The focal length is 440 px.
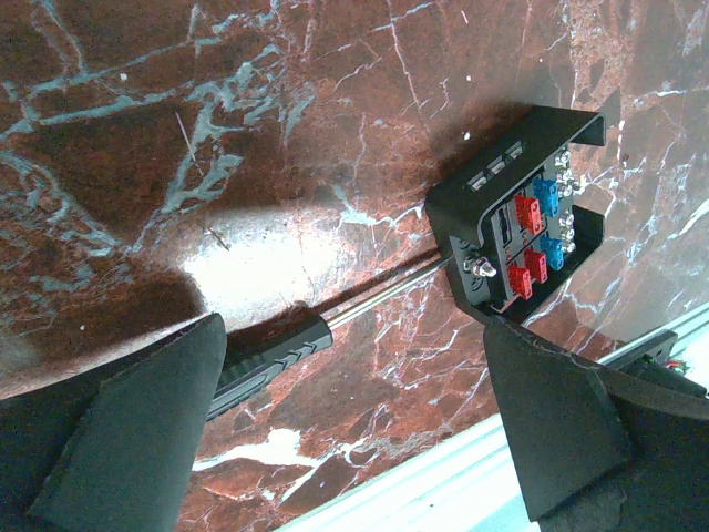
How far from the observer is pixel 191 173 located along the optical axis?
136mm

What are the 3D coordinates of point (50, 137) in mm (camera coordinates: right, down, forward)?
(-80, -34, 112)

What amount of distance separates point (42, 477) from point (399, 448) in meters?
0.235

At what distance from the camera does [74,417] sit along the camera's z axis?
7.3 cm

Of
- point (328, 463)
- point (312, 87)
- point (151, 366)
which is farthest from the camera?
point (328, 463)

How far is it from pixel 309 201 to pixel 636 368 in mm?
433

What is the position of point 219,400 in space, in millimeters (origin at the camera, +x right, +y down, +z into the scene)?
(-49, 48, 157)

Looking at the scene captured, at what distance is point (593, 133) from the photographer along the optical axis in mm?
204

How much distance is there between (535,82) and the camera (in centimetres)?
21.0

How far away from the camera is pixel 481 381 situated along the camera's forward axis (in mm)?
298

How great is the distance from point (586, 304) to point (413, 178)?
0.770 feet

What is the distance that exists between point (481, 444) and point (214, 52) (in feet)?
1.058

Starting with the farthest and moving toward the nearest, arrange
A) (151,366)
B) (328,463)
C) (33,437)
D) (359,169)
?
(328,463)
(359,169)
(151,366)
(33,437)

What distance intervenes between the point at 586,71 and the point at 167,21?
21.1cm

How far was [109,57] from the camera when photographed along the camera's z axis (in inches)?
4.43

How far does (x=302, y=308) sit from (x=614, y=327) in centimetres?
34.8

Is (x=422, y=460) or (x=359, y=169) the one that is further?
(x=422, y=460)

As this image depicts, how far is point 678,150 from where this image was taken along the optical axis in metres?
0.333

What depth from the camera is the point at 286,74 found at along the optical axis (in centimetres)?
14.1

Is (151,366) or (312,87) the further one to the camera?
(312,87)

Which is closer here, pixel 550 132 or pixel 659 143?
pixel 550 132

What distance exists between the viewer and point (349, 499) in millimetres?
262

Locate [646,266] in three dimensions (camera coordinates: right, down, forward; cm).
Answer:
(26.4, -0.1, 39.1)
